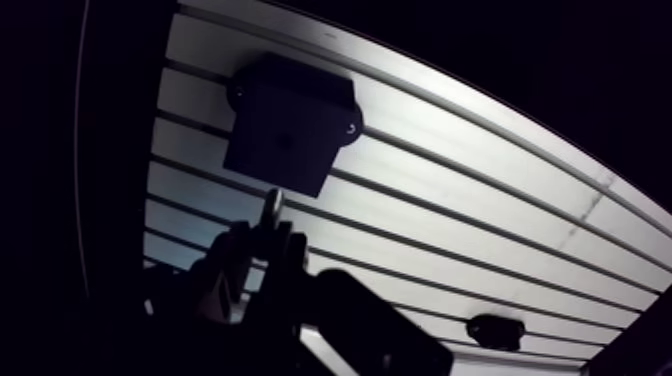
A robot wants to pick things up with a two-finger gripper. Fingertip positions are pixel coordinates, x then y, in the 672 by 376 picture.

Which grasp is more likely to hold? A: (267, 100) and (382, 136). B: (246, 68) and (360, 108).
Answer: B

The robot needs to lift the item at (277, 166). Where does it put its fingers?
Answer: [[233, 104], [345, 142]]

